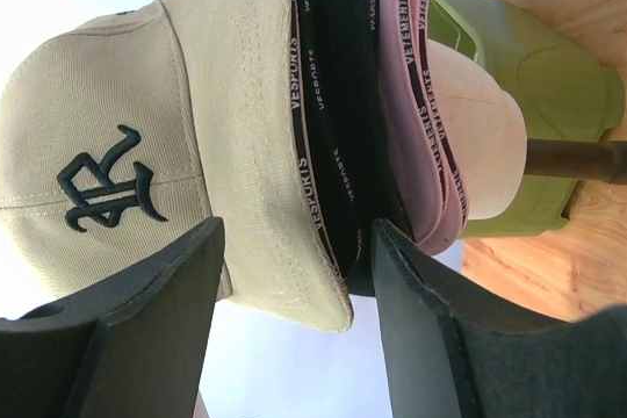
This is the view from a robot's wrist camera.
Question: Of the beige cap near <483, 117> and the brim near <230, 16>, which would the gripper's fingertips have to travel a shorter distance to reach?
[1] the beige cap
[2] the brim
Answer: [2] the brim

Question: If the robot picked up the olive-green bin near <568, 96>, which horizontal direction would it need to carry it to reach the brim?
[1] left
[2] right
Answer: [1] left

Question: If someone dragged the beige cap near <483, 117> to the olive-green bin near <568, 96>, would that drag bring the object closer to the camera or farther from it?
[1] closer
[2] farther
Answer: [2] farther

